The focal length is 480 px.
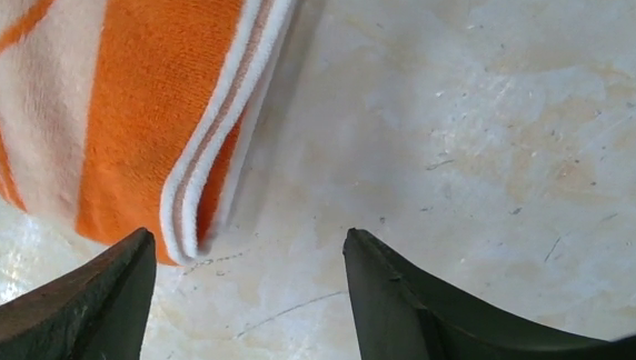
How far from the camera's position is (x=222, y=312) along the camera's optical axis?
8.97 inches

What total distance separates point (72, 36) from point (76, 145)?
0.153ft

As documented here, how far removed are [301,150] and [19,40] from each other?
0.128 metres

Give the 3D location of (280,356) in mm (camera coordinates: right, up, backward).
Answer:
(-18, -85, -233)

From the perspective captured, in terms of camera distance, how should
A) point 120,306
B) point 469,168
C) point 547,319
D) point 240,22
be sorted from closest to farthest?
point 120,306, point 240,22, point 469,168, point 547,319

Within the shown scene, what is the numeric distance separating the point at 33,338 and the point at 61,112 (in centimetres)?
16.0

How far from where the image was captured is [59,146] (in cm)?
20.4

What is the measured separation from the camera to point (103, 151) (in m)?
0.197

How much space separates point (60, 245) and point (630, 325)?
0.830ft

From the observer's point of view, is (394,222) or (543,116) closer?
(543,116)

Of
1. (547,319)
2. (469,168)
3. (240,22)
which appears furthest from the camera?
(547,319)

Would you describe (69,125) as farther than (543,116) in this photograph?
Yes

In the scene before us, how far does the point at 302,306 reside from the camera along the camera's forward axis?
221 millimetres

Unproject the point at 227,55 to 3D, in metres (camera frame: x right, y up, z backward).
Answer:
(-0.033, 0.046, -0.172)

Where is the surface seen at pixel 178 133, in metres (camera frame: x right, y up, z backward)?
(-0.056, 0.018, -0.187)

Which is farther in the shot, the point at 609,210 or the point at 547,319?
the point at 547,319

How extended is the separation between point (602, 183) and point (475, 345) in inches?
5.74

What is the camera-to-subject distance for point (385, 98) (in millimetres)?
182

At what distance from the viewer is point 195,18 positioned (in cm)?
17.0

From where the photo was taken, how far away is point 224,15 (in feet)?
0.550

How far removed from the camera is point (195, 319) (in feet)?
0.759

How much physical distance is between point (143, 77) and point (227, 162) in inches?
1.87

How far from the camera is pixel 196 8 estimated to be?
0.168 m
